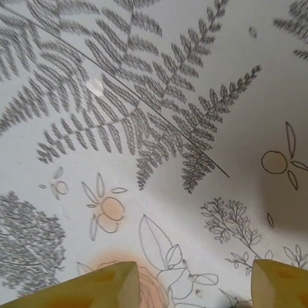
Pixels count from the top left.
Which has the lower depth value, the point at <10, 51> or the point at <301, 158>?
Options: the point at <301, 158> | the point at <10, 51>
the point at <301, 158>
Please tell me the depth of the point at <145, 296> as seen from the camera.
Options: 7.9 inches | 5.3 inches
5.3 inches
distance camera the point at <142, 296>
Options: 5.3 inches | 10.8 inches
5.3 inches
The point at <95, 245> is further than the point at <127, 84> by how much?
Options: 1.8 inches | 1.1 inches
1.1 inches
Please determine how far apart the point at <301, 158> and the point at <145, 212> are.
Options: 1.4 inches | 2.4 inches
2.4 inches
